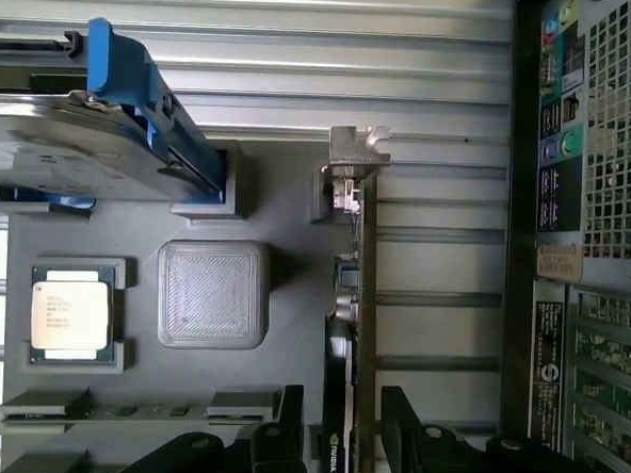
Q1. depth from camera for point x=426, y=402
(in cm) Roughly is fine.
A1. 25

Q2. depth from camera for point x=297, y=117
(in cm) Roughly is fine.
A2. 26

Q3. depth from camera for point x=198, y=49
(in cm) Roughly is fine.
A3. 26

Q4. depth from camera for point x=172, y=336
(in cm) Roughly is fine.
A4. 11

Q5. depth from camera for point x=618, y=268
(in cm) Roughly is fine.
A5. 18

Q6. depth from camera for point x=293, y=58
(in cm) Roughly is fine.
A6. 26

Q7. distance camera point x=38, y=79
(in cm) Roughly is fine.
A7. 10

